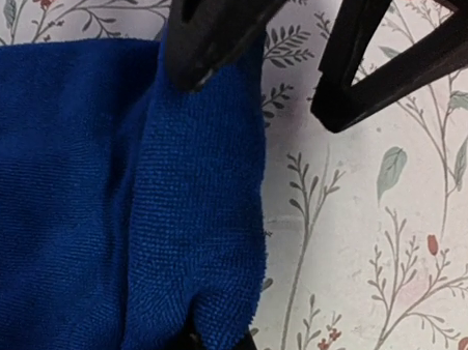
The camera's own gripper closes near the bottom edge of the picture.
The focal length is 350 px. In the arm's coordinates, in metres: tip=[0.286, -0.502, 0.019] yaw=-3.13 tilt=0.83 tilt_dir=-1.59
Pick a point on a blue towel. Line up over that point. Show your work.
Blue towel: pixel (75, 212)
Where the gripper would land: (217, 340)
Gap right in the image ≈ -0.048 m
Gap up in the image ≈ 0.039 m
Image right, in the arm's axes = (cos(yaw), sin(yaw)) = (cos(-3.13), sin(-3.13)) = (-1.000, -0.012)
Image up, in the arm's axes = (-sin(yaw), cos(yaw)) = (0.012, -1.000)
Move = gap right * image right + gap up * image up = -0.048 * (-1.000, -0.012) + 0.039 * (0.012, -1.000) = (0.048, -0.038) m
Target = tip + move = (0.286, -0.502) + (0.048, -0.038) = (0.334, -0.540) m
Length of the move = sqrt(0.048^2 + (-0.038)^2) = 0.061 m
Lined up before the move (within 0.02 m)? 0.061 >= 0.02, so no
